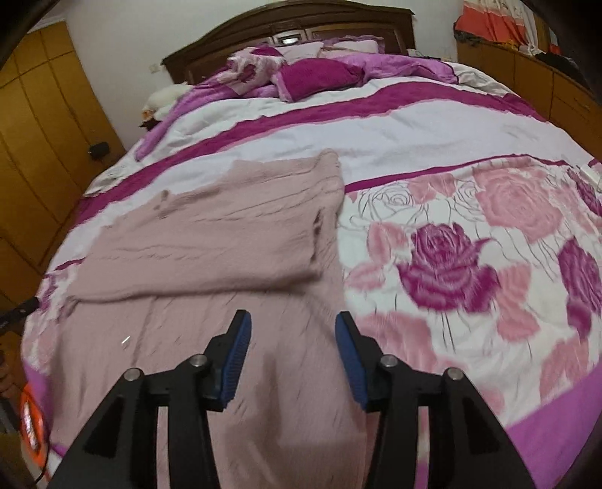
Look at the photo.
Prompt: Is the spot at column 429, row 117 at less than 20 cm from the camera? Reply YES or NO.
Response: NO

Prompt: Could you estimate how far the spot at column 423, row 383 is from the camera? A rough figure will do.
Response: 6 cm

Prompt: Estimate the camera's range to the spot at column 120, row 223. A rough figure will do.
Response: 36 cm

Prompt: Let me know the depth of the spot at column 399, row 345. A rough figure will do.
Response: 14 cm

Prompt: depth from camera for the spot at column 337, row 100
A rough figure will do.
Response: 48 cm

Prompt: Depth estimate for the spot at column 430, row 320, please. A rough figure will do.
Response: 14 cm

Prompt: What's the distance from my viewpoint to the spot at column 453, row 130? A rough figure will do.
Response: 24 cm

